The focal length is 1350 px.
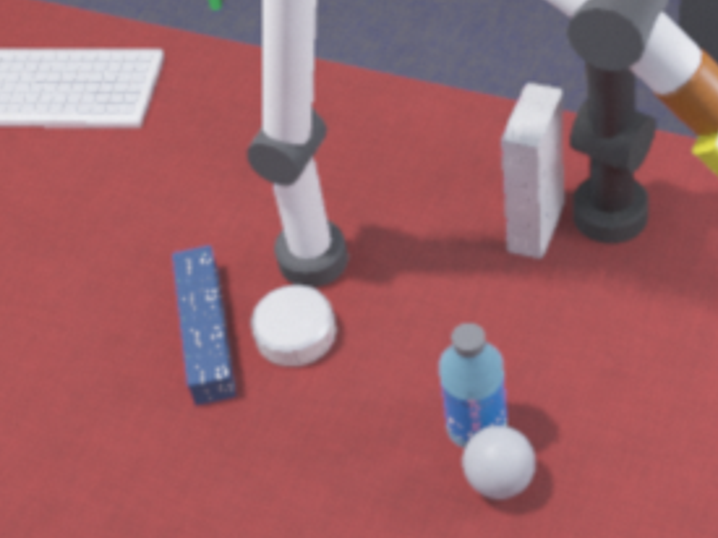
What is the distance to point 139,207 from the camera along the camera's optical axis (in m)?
1.594

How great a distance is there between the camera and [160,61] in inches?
68.73

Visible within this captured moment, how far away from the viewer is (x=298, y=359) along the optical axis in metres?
1.407

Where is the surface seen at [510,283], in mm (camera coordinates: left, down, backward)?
(-164, 15, -1456)

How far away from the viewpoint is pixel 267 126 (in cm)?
132.1

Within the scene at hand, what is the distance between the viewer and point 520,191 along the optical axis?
1.400m

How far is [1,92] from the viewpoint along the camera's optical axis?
173.4 cm

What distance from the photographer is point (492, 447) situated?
4.112 ft

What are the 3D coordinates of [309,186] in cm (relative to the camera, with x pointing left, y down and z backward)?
(5.1, -8.5, -138.8)

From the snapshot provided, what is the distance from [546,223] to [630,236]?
93mm

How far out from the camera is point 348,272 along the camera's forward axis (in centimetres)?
149.2

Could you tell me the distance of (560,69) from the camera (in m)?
2.758

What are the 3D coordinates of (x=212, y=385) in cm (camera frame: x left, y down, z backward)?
(14.9, 11.8, -138.1)
